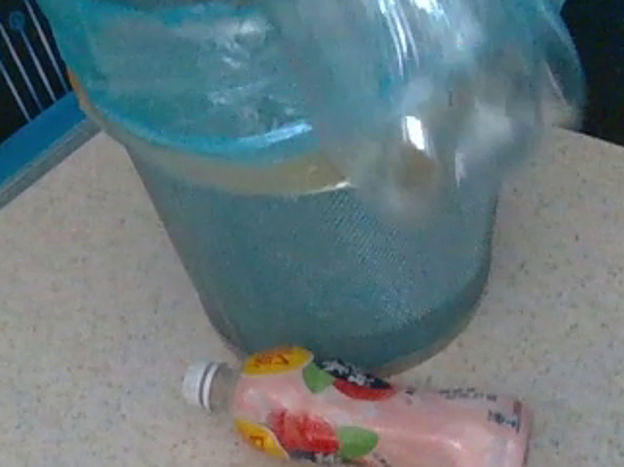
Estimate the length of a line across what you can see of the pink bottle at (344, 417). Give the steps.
Real size ≈ 20.4 cm
Edge pixels: (184, 380), (523, 460)
Apparent size = √((523 − 184)² + (460 − 380)²) = 348 px
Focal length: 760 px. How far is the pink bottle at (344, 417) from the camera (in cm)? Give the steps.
Distance from the camera = focal length × real size / apparent size = 760 × 20.4 / 348 = 44.6 cm
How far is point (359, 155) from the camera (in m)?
0.33
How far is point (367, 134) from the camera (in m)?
0.31
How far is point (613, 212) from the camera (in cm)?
55.2
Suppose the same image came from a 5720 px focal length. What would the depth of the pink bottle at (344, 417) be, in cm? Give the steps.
Distance from the camera = focal length × real size / apparent size = 5720 × 20.4 / 348 = 335.3 cm
